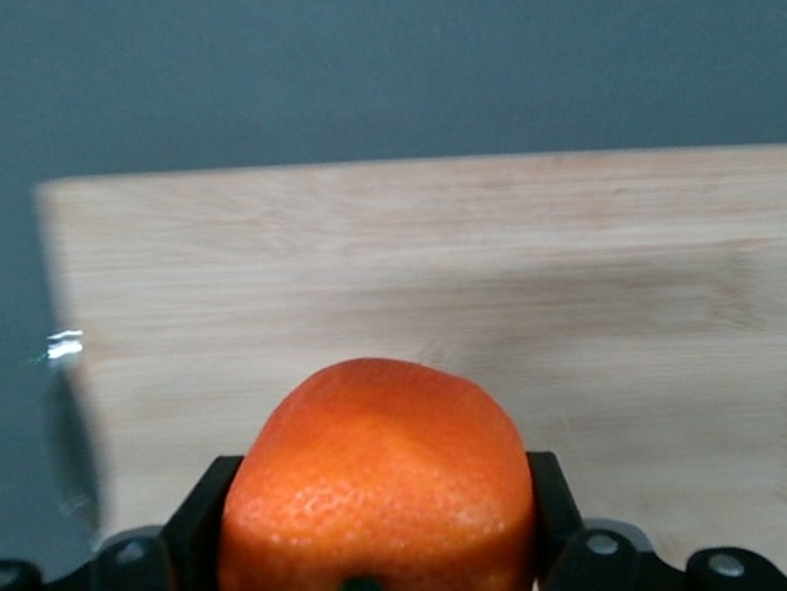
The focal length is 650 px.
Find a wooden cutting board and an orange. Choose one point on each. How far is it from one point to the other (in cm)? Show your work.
Wooden cutting board: at (664, 308), depth ≈ 26.0 cm
Orange: at (376, 540), depth ≈ 11.2 cm
Difference across the image ≈ 10.9 cm
Depth difference = 26.0 - 11.2 = 14.8 cm
Distance = sqrt(difference across the image^2 + depth difference^2) = sqrt(10.9^2 + 14.8^2) = 18.4 cm
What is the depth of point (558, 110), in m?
0.257
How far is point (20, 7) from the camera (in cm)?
25.1
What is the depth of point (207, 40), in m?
0.253
